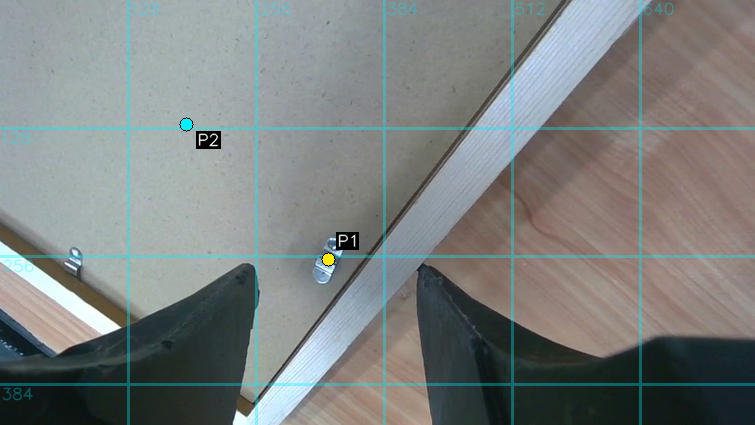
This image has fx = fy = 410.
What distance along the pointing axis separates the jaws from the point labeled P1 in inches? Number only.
0.7
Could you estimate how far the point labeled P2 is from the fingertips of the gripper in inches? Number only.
3.5
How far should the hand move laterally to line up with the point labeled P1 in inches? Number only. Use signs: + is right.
-0.1
